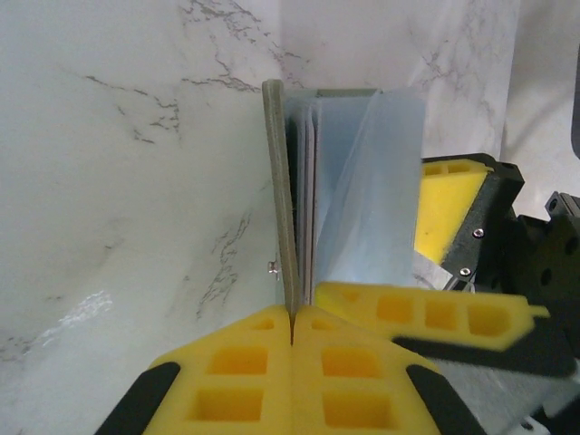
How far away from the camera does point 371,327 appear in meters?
0.10

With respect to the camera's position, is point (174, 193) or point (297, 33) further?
point (297, 33)

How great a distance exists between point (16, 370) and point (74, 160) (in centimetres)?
5.4

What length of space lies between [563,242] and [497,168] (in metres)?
0.05

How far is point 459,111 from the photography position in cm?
33.4

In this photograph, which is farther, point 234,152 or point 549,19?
point 549,19

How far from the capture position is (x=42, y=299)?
8.9cm

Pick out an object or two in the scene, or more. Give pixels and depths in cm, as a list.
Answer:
- card holder (280, 181): 9.3 cm

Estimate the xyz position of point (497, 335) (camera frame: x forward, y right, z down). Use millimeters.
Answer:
(92, 54, 31)

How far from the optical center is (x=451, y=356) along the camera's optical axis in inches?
3.37

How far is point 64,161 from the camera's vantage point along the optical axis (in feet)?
0.29

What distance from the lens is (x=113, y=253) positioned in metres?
0.10

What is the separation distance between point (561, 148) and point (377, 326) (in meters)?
0.61

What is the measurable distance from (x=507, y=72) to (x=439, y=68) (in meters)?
0.27

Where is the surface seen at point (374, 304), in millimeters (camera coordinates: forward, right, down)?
(106, 26, 26)

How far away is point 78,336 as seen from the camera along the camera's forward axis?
0.10 m

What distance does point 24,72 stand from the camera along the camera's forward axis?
79 mm

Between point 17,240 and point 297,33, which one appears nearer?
point 17,240
